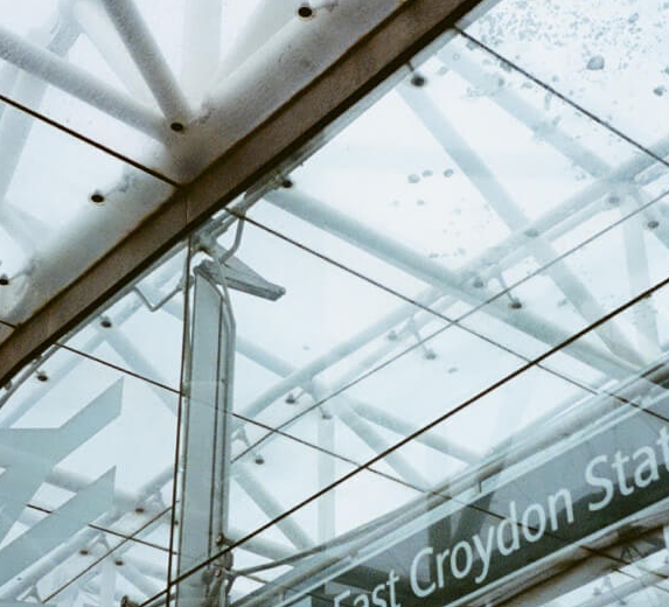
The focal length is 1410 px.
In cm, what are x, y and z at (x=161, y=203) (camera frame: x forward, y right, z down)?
(864, -105, -61)

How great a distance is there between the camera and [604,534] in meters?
5.22

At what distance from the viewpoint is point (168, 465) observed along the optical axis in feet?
25.4

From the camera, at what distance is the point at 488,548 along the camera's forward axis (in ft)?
18.7

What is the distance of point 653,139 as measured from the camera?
5.74 metres

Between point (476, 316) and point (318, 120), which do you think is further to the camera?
point (318, 120)

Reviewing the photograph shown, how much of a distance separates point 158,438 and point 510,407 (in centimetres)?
278

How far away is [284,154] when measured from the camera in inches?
309

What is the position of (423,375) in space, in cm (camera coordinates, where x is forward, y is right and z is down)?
(641, 40, 33)

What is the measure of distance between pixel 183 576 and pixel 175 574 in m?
0.08

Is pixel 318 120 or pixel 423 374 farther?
pixel 318 120

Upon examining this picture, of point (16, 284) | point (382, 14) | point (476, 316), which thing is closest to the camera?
point (476, 316)

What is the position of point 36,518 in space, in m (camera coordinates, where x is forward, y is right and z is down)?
(9.06, -1.93, 1.39)

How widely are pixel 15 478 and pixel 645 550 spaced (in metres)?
5.51

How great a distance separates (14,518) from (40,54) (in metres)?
3.22

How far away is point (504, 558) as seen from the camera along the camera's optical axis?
18.4 ft

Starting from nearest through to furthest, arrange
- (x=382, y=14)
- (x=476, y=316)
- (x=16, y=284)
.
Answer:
(x=476, y=316) → (x=382, y=14) → (x=16, y=284)

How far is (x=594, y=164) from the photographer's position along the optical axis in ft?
19.8

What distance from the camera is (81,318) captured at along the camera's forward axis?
9151mm

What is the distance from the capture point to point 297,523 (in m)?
6.69

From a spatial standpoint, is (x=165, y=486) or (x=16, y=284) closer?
(x=165, y=486)

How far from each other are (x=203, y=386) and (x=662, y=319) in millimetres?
3099

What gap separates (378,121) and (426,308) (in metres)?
1.20
